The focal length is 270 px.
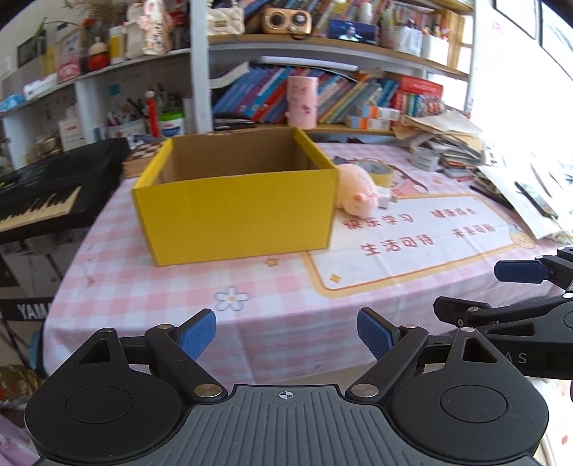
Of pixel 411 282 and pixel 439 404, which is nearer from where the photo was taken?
pixel 439 404

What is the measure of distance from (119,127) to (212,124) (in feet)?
1.151

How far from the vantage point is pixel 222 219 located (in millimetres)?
303

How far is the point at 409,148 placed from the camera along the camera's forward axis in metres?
0.794

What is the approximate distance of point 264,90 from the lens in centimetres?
71.0

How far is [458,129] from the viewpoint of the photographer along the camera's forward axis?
0.666 m

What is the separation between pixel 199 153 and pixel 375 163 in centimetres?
36.5

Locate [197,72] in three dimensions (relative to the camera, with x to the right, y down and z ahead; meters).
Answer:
(-0.236, -0.457, 0.565)

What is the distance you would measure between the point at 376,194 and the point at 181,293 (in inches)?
12.36

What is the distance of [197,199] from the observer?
28.0 centimetres

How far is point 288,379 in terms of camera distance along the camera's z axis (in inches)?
14.98

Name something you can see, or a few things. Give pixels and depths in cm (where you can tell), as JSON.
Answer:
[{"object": "small white block", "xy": [385, 199], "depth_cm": 44.9}, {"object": "black keyboard", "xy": [46, 194]}, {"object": "pink plush pig", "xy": [356, 194], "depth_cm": 39.2}, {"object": "yellow cardboard box", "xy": [233, 214], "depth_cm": 30.2}, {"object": "pink checked tablecloth", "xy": [161, 293], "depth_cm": 29.2}]

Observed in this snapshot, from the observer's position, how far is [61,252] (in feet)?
2.706

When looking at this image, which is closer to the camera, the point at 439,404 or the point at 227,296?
the point at 439,404

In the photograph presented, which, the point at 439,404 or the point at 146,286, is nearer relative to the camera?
the point at 439,404

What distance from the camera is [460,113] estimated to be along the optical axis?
2.521ft

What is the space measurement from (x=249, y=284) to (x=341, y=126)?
69.0cm

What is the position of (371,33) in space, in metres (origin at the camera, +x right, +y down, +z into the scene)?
(0.252, -0.641, 0.582)
